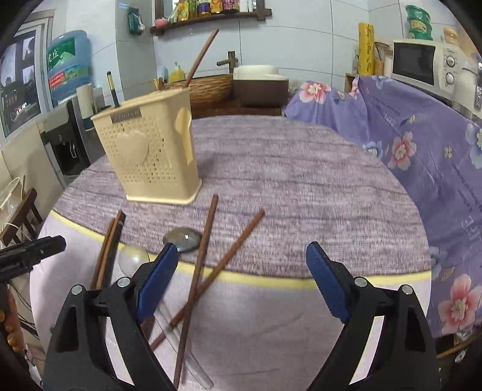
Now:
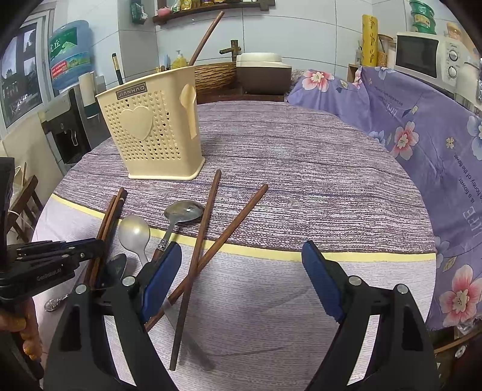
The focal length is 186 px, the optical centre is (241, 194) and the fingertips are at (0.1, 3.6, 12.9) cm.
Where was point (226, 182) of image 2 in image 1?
[223, 206]
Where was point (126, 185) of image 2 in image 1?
[124, 207]
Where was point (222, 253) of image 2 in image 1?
[219, 281]
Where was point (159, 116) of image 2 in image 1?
[155, 142]
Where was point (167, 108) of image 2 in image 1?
[162, 134]
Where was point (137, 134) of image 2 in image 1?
[133, 158]
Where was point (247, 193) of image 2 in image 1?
[243, 219]
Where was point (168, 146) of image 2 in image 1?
[164, 170]
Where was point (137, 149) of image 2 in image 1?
[134, 172]
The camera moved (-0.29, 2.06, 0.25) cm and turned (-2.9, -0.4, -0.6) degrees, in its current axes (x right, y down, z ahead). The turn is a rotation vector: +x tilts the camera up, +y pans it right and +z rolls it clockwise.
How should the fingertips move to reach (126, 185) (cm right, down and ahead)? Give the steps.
Same point in image 1: (124, 207)
Lens distortion: too large to triangulate
Depth by eye ≈ 26.3 cm
Right of the camera ≈ -19.0 cm
Down from the camera ≈ -1.5 cm
From the fingertips = (right, down, depth) − fingertips = (-19.0, -1.5, 26.3) − (0.1, 3.6, 12.9) = (-19.1, -5.1, 13.4) cm
Is that point where the fingertips would close? no
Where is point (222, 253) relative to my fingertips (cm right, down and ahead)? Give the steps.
Same point in image 1: (219, 281)
Lens distortion: too large to triangulate
Depth by eye ≈ 17.1 cm
Right of the camera ≈ -1.9 cm
Down from the camera ≈ 5.7 cm
From the fingertips = (right, down, depth) − fingertips = (-1.9, 5.7, 17.1) − (0.1, 3.6, 12.9) = (-2.0, 2.1, 4.2) cm
Is that point where the fingertips would close? no
